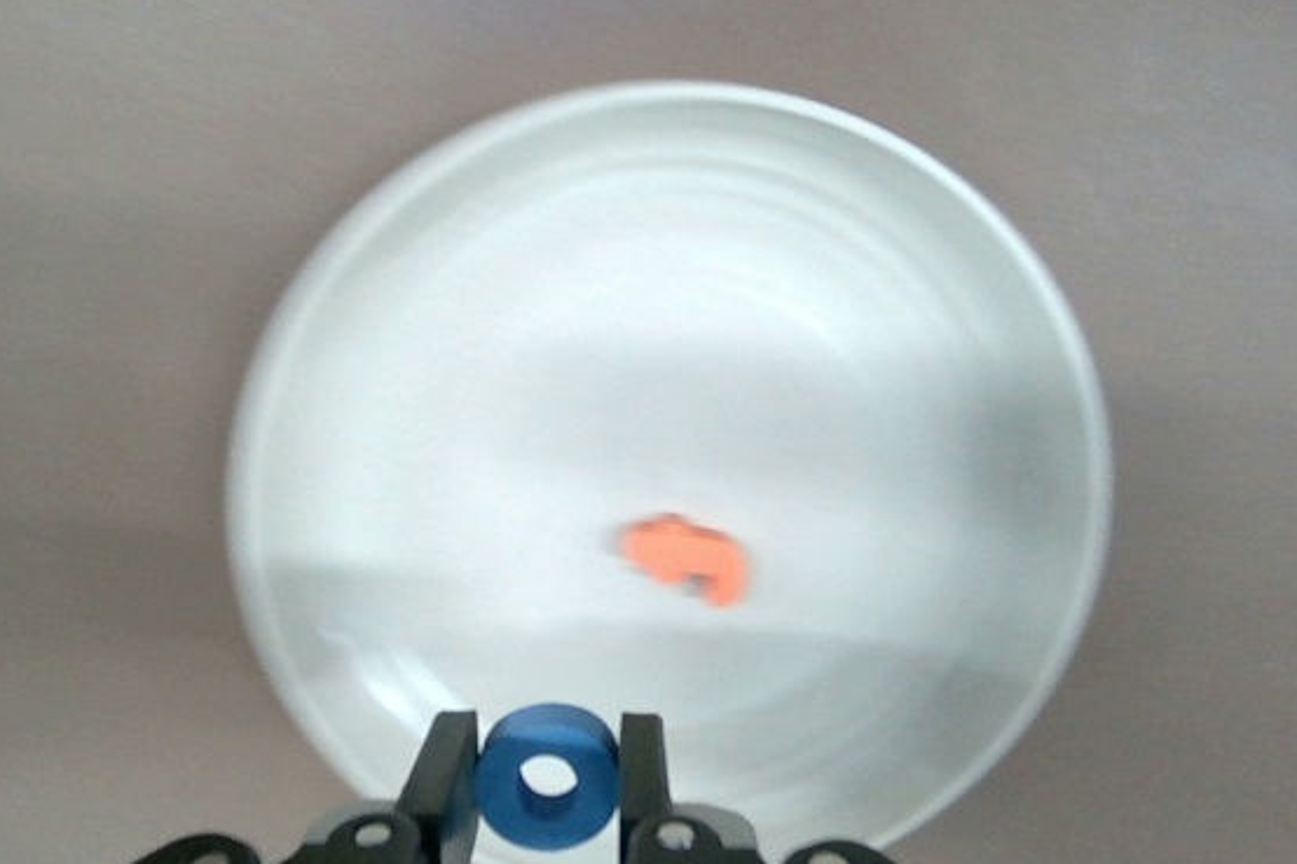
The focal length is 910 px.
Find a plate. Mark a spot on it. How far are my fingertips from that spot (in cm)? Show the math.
Where the fingertips would meet: at (552, 771), depth ~ 16.4 cm
Plate: at (677, 403), depth ~ 22.0 cm
Ahead = object depth - fingertip depth = 22.0 - 16.4 = 5.6 cm
Right of the fingertips ~ 2.7 cm
Down from the fingertips ~ -6.9 cm
Total distance = sqrt(ahead**2 + right**2 + down**2) = sqrt(5.6**2 + 2.7**2 + (-6.9)**2) = 9.3 cm
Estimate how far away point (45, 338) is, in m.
0.216
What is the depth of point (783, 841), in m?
0.237
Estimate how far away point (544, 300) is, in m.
0.212
